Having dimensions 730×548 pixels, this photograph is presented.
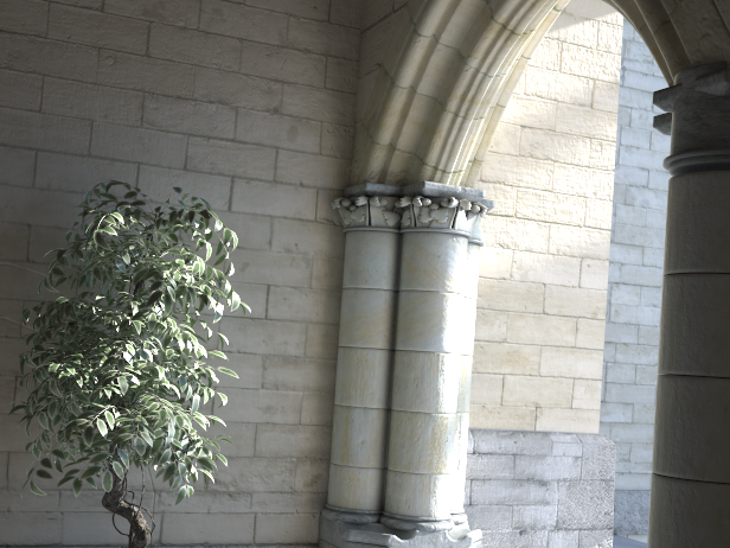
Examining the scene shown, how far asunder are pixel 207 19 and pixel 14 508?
1.96 meters

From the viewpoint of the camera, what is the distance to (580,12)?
4808 mm

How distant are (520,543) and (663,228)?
11.7 feet

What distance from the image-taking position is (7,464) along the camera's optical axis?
145 inches

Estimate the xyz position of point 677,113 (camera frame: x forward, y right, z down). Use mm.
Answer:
(2493, 731, -375)

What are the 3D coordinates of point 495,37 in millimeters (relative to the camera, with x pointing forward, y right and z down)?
(3734, 458, -827)

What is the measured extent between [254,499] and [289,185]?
124 cm

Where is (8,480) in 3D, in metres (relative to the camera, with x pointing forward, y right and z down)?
(3.67, -1.26, 0.73)

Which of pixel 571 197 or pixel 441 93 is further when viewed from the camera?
pixel 571 197

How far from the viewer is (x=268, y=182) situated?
4.14m

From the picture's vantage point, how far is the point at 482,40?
3.75m

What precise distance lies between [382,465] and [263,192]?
116cm

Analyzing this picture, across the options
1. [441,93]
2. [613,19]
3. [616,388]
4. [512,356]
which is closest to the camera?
[441,93]

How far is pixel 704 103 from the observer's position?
2.42 meters

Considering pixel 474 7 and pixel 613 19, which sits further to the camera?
pixel 613 19

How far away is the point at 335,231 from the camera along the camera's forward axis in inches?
167

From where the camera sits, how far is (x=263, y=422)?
4.08 meters

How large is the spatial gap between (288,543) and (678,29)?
2486 millimetres

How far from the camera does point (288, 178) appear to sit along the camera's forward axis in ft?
13.7

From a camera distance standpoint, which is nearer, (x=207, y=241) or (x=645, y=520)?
(x=207, y=241)

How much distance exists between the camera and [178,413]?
3.44 metres

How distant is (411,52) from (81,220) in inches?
53.4

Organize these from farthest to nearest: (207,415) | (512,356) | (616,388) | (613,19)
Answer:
(616,388) → (613,19) → (512,356) → (207,415)
